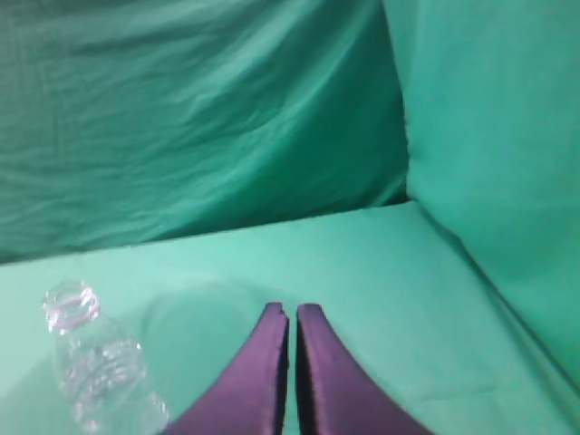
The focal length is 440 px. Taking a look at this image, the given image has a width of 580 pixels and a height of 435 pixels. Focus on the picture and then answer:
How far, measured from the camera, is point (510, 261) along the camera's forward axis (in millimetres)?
417

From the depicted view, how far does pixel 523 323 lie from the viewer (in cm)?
42.2

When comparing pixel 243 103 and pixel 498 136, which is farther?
pixel 243 103

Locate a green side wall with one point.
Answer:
(499, 137)

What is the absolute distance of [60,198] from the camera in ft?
2.298

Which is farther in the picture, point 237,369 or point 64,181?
point 64,181

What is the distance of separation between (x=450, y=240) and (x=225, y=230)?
1.138 feet

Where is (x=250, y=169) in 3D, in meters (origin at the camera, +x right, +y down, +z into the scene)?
(-0.063, -0.049, 0.673)

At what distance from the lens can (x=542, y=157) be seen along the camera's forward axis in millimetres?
324

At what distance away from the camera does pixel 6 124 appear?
0.651m

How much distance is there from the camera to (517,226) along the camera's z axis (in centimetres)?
38.5

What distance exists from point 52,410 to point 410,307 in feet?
1.202

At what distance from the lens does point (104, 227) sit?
28.47 inches

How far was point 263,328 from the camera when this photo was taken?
99mm

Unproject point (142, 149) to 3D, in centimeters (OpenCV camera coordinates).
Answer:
(-22.5, -7.9, 67.3)

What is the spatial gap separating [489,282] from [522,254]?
0.319ft

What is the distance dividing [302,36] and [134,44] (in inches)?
9.05

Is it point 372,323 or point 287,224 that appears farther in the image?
point 287,224
